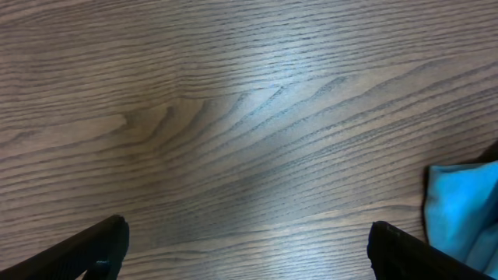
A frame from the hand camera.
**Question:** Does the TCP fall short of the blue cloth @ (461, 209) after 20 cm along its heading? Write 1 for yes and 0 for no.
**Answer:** 0

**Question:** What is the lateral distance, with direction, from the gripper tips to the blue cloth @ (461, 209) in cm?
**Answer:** right 18.9 cm

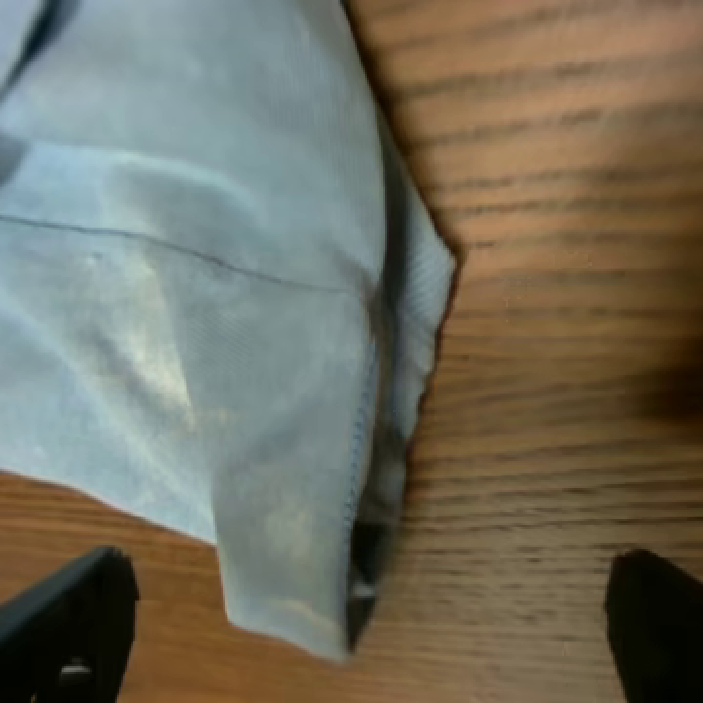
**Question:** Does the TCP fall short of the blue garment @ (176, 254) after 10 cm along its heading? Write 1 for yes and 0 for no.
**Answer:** 0

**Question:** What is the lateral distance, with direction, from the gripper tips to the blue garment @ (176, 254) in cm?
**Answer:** left 3.9 cm

